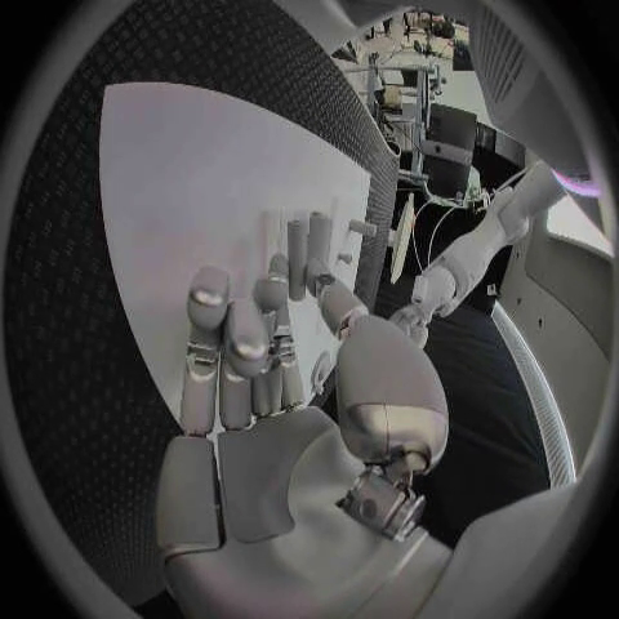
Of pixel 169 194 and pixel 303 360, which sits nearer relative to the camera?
pixel 169 194

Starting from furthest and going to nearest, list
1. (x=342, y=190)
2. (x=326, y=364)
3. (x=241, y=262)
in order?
(x=326, y=364)
(x=342, y=190)
(x=241, y=262)

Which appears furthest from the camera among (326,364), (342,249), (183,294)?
(326,364)

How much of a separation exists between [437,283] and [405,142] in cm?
184.3

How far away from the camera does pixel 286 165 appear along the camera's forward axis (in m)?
0.132

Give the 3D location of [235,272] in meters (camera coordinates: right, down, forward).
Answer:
(-0.054, -0.022, 0.125)

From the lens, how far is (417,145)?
77.7 cm

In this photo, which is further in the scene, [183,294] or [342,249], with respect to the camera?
[342,249]

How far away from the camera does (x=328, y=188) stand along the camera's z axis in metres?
0.192

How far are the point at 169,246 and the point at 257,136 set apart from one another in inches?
3.46

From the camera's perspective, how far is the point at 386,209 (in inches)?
19.40

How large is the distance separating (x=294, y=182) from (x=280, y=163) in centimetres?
2.3

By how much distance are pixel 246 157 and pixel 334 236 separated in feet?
0.516

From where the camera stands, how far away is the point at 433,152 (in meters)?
0.744

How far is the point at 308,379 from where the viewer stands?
1.037 feet

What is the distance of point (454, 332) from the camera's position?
4.539ft

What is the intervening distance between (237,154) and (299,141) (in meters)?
0.070

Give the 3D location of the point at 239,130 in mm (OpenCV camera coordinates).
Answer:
(-45, -97, 89)

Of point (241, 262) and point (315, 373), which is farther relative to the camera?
point (315, 373)

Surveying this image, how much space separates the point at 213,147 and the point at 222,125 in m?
0.014

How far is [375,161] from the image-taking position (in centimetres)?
31.3

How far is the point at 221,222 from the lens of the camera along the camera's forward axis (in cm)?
10.3

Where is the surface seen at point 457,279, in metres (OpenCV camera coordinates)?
(0.368, -0.056, 0.320)
